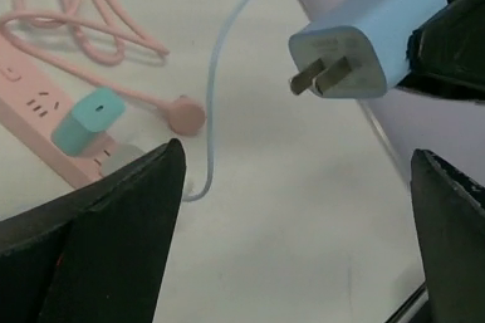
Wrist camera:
Prompt: Between the teal adapter @ x=88, y=118 and the plug @ x=358, y=52, which has the larger pixel column number, counting from the image's left edge: the plug @ x=358, y=52 or the teal adapter @ x=88, y=118?
Response: The plug.

Prompt: With y pointing up, when moving the mouse from the teal adapter @ x=88, y=118 to the plug @ x=358, y=52, is the vertical offset negative or positive?
Response: Positive.

Prompt: Setting something down next to the pink power strip @ x=10, y=86 but not between the plug @ x=358, y=52 and the pink power strip @ x=10, y=86, which side of the pink power strip @ x=10, y=86 should it go, right or left?
Response: Left.

Prompt: Which way should the wrist shift in the image, right or left, to go from hovering above the teal adapter @ x=88, y=118 to hovering above the pink power strip @ x=10, y=86?
Response: Left.

